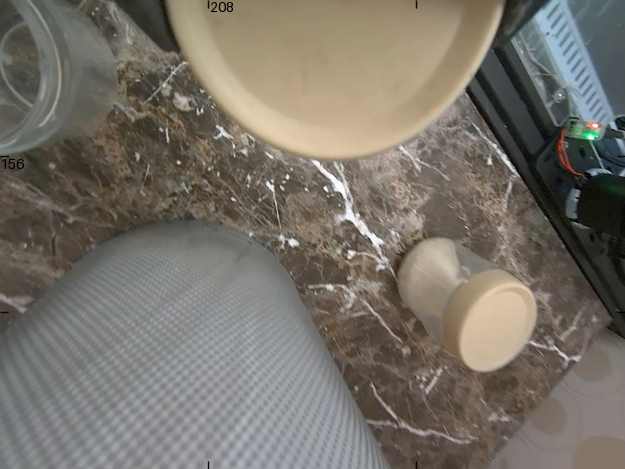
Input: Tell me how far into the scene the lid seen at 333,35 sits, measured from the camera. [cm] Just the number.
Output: 7.5
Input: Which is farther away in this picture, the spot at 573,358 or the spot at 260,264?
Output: spot at 573,358
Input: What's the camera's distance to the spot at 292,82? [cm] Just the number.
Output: 7.9
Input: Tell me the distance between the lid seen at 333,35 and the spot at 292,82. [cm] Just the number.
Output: 1.3
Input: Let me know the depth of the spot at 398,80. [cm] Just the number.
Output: 7.9
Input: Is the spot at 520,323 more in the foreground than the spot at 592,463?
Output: yes
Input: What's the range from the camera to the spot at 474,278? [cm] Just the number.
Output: 27.6
